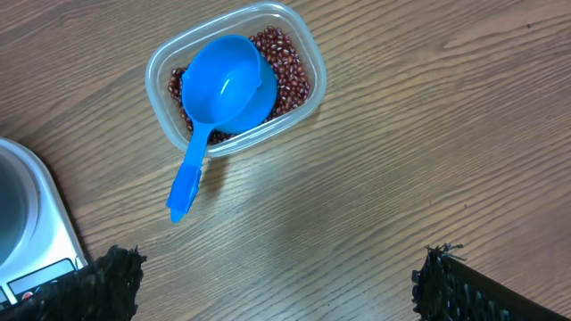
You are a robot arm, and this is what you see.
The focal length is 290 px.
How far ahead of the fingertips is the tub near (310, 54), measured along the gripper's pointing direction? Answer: 214 mm
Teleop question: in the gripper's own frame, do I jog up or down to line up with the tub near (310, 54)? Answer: up
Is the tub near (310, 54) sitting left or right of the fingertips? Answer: right
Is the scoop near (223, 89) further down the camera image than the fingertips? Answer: no
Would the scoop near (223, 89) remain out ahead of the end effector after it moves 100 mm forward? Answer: yes
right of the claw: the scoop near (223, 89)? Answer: no
